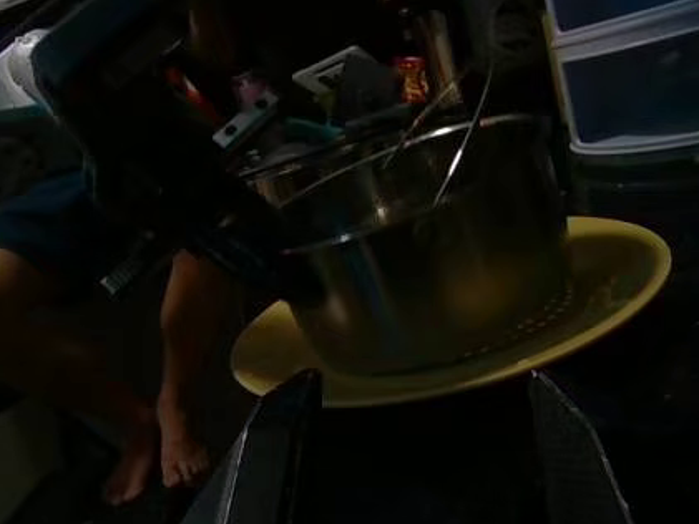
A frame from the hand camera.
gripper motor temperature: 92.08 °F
- Quick one: depth of the colander at (424, 252)? No need to be exact. Say it as you would aloud.
- twenty-six centimetres
- Find the distance between pixel (487, 228) and the camera. No need to be exact. Say it as you would aloud.
- twenty-seven centimetres
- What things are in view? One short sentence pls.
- A metal pot, a yellow dish with holes, some clutter, clear plastic containers or drawers, a person's bare legs and the gripper jaws.
- How far do you reckon pixel (63, 87) is from the colander at (424, 252)? No need to be exact. Say it as you would aloud.
- fourteen centimetres
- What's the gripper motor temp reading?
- 92.08 °F
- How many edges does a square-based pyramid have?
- Eight edges
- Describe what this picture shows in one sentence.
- A dim view past a gripper's two dark jaws shows a shiny metal pot on a yellow dish with holes in it, with clutter behind it and a person's bare legs and feet at the left.
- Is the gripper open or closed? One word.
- Open
- Is pixel (102, 206) further back in the scene than pixel (440, 138)? (Y/N)
- N
